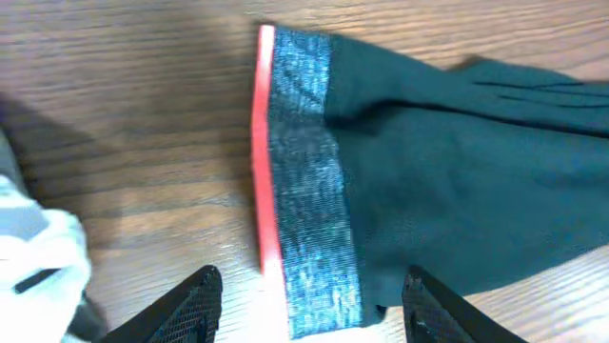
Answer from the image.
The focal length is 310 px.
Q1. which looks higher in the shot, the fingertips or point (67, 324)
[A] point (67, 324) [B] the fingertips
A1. [B] the fingertips

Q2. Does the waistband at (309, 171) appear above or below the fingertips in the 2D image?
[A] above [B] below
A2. [A] above

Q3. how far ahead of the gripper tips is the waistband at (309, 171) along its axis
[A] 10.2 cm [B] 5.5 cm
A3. [A] 10.2 cm

